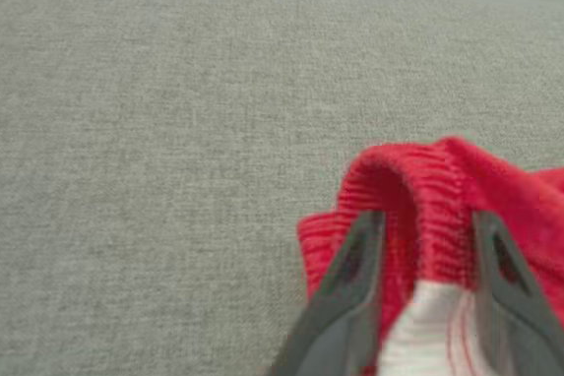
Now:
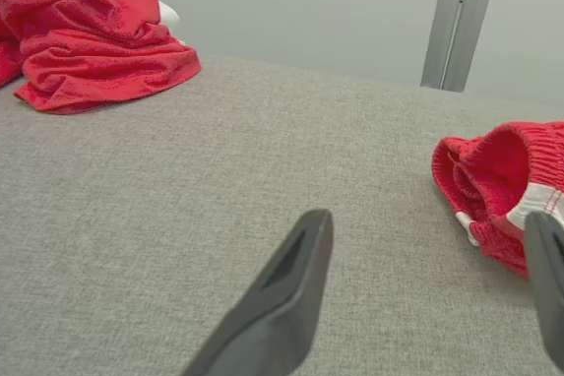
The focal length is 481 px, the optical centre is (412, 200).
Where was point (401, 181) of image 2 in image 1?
[247, 274]
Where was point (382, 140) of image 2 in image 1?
[214, 144]
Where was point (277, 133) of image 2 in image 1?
out of view
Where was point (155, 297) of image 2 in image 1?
out of view
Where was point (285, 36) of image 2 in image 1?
out of view
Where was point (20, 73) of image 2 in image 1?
out of view
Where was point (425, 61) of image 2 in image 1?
out of view
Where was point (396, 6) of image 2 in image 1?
out of view
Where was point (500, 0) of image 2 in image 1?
out of view
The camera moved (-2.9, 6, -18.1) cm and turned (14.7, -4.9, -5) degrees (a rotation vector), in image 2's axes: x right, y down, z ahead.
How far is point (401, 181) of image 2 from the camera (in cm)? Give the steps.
Same point in image 1: (247, 274)
Lens distortion: small
Corrected for the turn = (247, 274) rotated by (-14.7, 4.9, 5) degrees = (270, 390)
Parallax in y = 390 − 181 = 209 px
Pixels from centre = 390 − 200 = 190 px
Depth = (focal length × move down − pixels from centre × move ahead) ÷ parallax = (481 × 6 − 190 × (-18.1)) ÷ 209 = (2886 − (-3439)) ÷ 209 = 6325 ÷ 209 = 30.3 cm
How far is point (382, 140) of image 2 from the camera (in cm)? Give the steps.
Same point in image 1: (214, 144)
Lens distortion: small
Corrected for the turn = (214, 144) rotated by (-14.7, 4.9, 5) degrees = (261, 253)
Parallax in x = 261 − 382 = -121 px
Pixels from centre = 261 − 412 = -151 px
Depth = (focal length × move right − pixels from centre × move ahead) ÷ parallax = (481 × (-2.9) − (-151) × (-18.1)) ÷ (-121) = (-1394.9 − 2733.1) ÷ (-121) = -4128 ÷ (-121) = 34.1 cm
